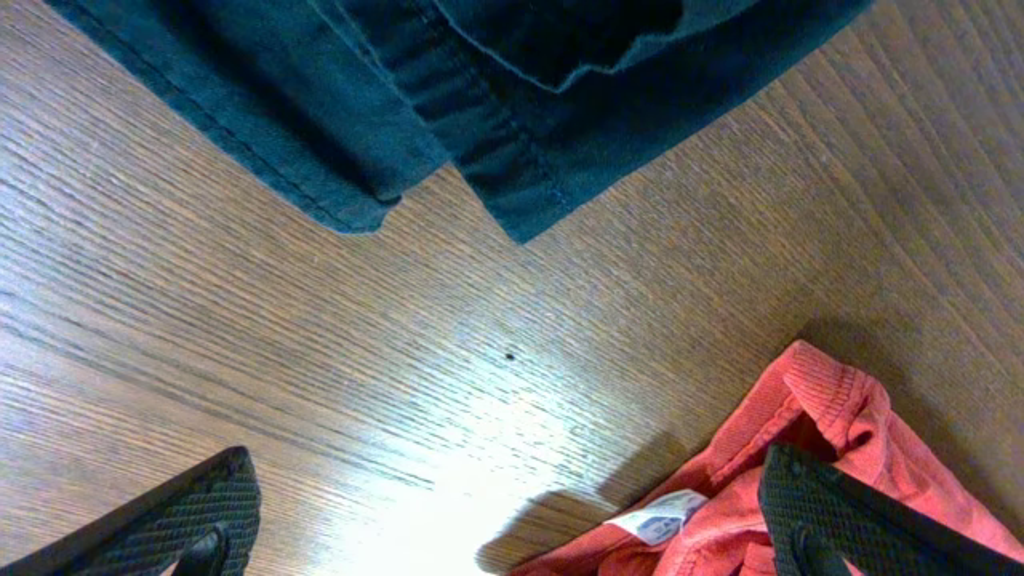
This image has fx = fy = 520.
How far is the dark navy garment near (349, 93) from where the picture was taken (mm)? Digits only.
90
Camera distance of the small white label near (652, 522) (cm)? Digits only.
20.3
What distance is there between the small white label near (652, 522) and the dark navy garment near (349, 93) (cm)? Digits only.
18.9
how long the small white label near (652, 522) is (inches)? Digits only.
1.3
